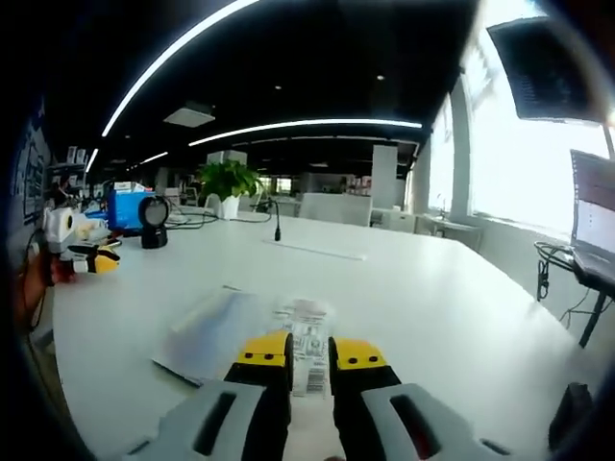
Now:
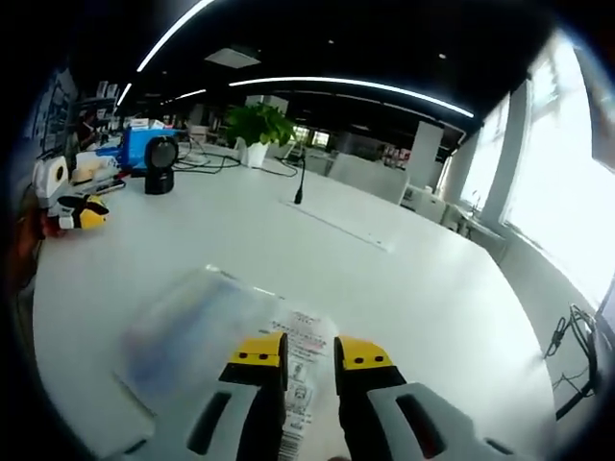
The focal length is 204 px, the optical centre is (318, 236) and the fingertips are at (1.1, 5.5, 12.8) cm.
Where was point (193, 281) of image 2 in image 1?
[212, 296]
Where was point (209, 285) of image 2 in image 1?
[226, 296]
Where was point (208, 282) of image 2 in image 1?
[224, 295]
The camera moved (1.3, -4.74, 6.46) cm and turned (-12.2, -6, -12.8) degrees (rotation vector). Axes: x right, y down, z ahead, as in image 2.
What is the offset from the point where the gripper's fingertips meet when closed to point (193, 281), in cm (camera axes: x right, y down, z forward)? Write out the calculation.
In image 1: (212, 296)
Lens distortion: large, but it mostly cancels out here
Without the rotation = (212, 296) rotated by (12.2, 6, 12.8) degrees = (235, 229)
Disparity in y = 229 - 281 = -52 px
Pixels from centre = 229 - 236 = -7 px
Depth = (focal length × move down - pixels from centre × move ahead) / disparity = (204 × (-4.74) - (-7) × 6.46) / (-52) = (-966.96 - (-45.22)) / (-52) = -921.74 / (-52) = 17.7 cm
Right of the camera ≈ -12.8 cm
Down from the camera ≈ 4.6 cm
Offset = (right, down, depth) - fingertips = (-12.8, 4.6, 17.7) - (1.1, 5.5, 12.8) = (-13.9, -0.9, 4.9) cm
Would the fingertips close on that exact spot? no
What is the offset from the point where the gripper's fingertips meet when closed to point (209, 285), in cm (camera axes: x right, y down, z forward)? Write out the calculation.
In image 1: (226, 296)
Lens distortion: large, but it mostly cancels out here
Without the rotation = (226, 296) rotated by (12.2, 6, 12.8) degrees = (247, 232)
Disparity in y = 232 - 285 = -53 px
Pixels from centre = 232 - 236 = -4 px
Depth = (focal length × move down - pixels from centre × move ahead) / disparity = (204 × (-4.74) - (-4) × 6.46) / (-53) = (-966.96 - (-25.84)) / (-53) = -941.12 / (-53) = 17.8 cm
Right of the camera ≈ -10.8 cm
Down from the camera ≈ 4.9 cm
Offset = (right, down, depth) - fingertips = (-10.8, 4.9, 17.8) - (1.1, 5.5, 12.8) = (-11.9, -0.6, 5.0) cm
Would the fingertips close on that exact spot? no
